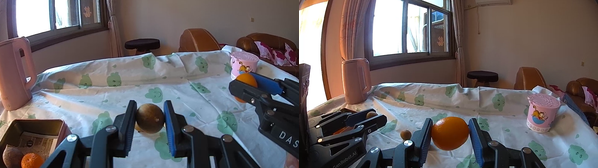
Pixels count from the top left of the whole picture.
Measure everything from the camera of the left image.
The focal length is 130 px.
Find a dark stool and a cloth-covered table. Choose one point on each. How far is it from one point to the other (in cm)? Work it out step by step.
Dark stool: pixel (142, 44), depth ≈ 199.3 cm
Cloth-covered table: pixel (111, 96), depth ≈ 31.8 cm
Offset across the image ≈ 48.6 cm
Depth offset = 199.3 - 31.8 = 167.5 cm
Total distance = √(offset across the image² + depth offset²) = √(48.6² + 167.5²) = 174.4 cm
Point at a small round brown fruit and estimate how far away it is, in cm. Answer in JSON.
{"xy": [150, 117], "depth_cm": 10.0}
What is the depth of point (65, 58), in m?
1.25
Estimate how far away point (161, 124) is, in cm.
10.2
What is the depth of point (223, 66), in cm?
41.2
